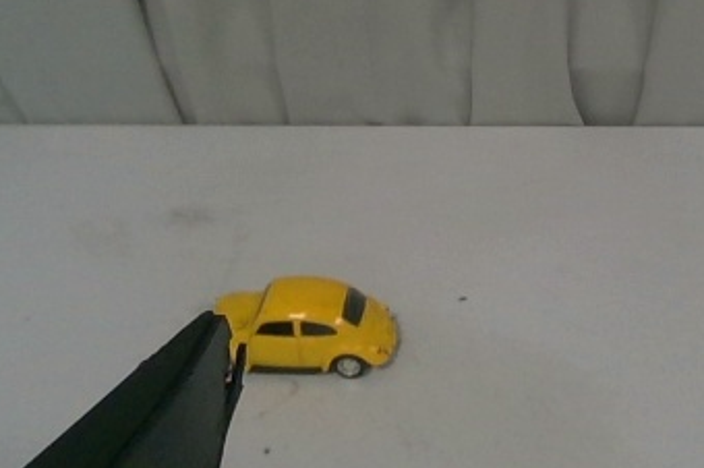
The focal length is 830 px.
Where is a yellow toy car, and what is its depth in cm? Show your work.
Position in the image: (309, 324)
Endpoints: (302, 370), (310, 277)
Apparent size = sqrt((310 - 302)**2 + (370 - 277)**2) = 93 px
Actual size ~ 4.4 cm
Distance = focal length * actual size / apparent size = 830 * 4.4 / 93 = 39.3 cm
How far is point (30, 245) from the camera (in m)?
0.535
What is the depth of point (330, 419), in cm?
40.9
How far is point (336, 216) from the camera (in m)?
0.560
